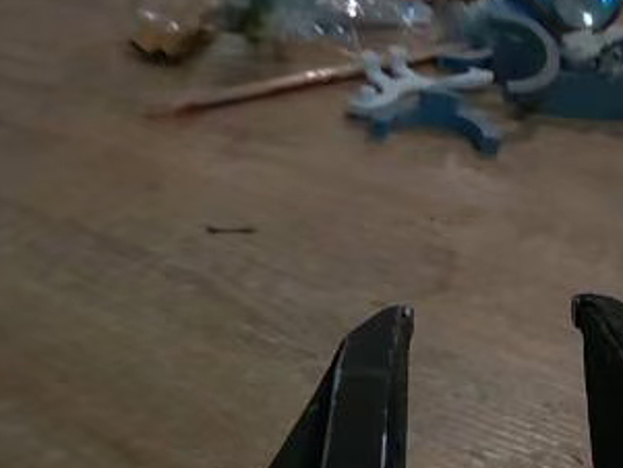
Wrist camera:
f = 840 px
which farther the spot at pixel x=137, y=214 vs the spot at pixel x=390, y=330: The spot at pixel x=137, y=214.
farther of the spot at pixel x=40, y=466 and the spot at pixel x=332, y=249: The spot at pixel x=332, y=249.
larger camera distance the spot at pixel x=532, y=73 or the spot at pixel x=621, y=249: The spot at pixel x=532, y=73.
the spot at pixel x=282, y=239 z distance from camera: 34.4 cm.
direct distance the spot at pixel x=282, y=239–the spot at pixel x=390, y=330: 24.7 cm.
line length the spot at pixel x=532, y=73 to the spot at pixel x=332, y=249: 20.9 cm.
